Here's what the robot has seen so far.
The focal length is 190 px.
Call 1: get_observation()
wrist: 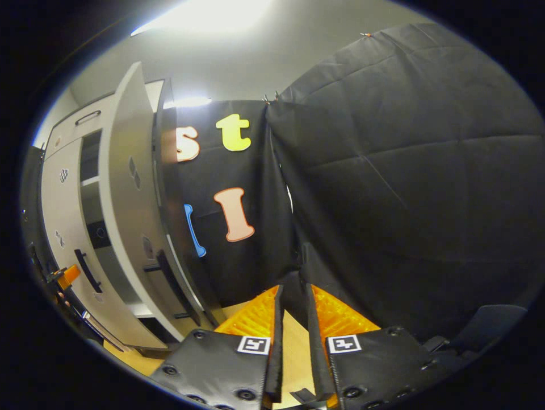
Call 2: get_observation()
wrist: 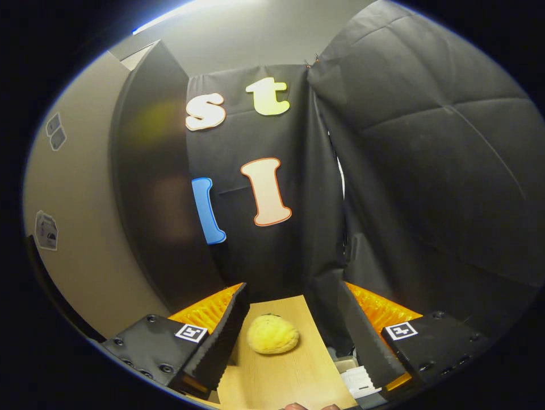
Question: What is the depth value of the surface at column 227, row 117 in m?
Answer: 0.765

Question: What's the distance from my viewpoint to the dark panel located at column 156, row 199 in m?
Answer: 0.328

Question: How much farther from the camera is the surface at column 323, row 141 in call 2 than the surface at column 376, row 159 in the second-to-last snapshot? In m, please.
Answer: 0.274

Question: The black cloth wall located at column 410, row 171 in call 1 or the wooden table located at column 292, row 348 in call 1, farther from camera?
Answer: wooden table

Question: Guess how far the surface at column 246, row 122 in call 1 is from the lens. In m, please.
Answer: 1.075

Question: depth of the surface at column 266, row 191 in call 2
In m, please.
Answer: 0.803

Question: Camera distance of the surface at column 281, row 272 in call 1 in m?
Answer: 1.088

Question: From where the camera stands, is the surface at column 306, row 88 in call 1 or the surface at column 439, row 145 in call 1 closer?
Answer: surface at column 439, row 145 in call 1

